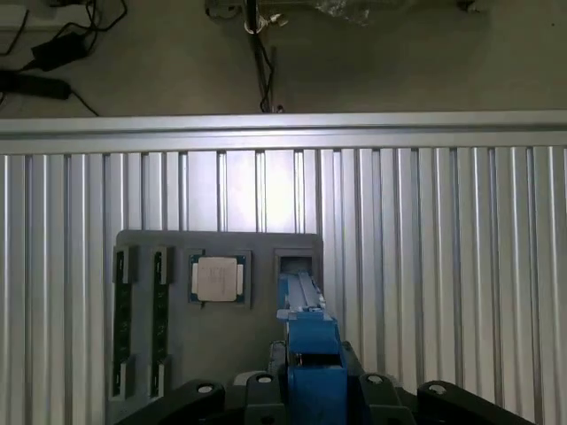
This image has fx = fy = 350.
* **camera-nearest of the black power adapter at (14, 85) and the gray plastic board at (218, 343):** the gray plastic board
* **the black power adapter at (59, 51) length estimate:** 0.194 metres
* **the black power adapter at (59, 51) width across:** 0.087 metres
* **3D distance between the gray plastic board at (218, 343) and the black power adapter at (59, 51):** 1.294 metres
